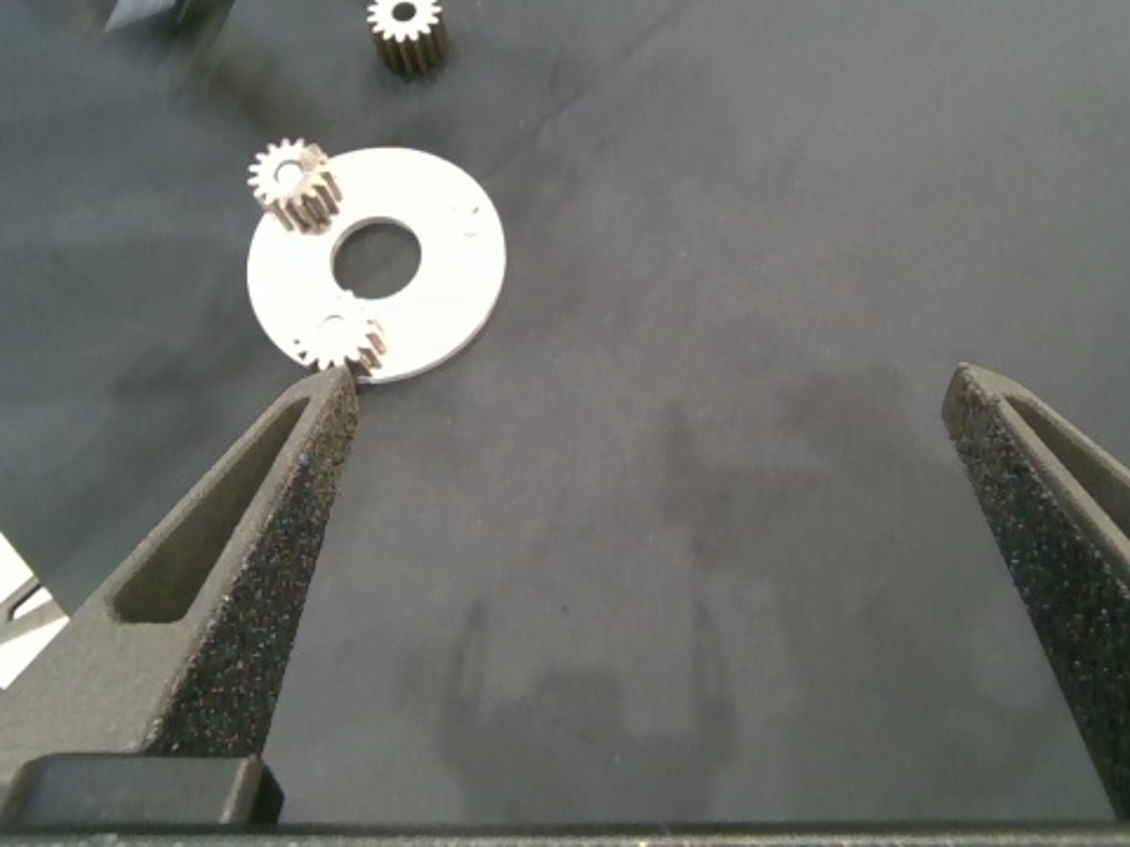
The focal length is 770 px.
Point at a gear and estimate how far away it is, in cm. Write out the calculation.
Location: (295, 184)
Endpoints: (270, 213), (326, 156)
Span in pixels = sqrt((326 - 270)**2 + (213 - 156)**2) = 80 px
Physical span ~ 4.2 cm
Distance = focal length * physical span / span in pixels = 770 * 4.2 / 80 = 40.4 cm
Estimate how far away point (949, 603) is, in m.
0.36
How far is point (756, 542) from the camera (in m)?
0.37
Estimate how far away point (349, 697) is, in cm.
35.3
